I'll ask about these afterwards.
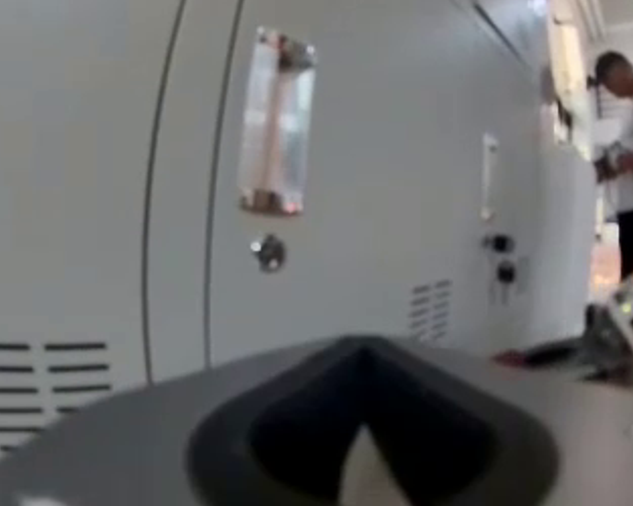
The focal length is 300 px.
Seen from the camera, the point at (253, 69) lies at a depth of 15.3 centimeters.
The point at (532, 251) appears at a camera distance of 49.1 centimeters.
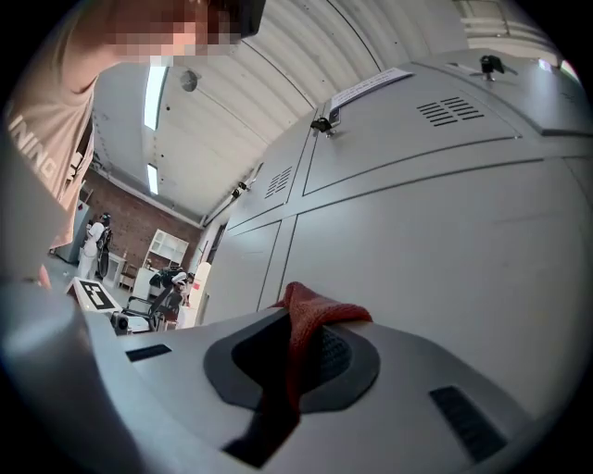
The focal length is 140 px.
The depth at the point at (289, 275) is 14.3 centimeters.
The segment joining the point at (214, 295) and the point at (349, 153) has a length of 35.6 centimeters.
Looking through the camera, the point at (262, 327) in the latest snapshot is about 7.4 centimeters away.
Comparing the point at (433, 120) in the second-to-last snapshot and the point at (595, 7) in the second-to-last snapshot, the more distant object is the point at (595, 7) in the second-to-last snapshot.
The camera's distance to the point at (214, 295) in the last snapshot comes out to 26.3 centimeters.
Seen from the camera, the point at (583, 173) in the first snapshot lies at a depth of 54.1 centimeters.
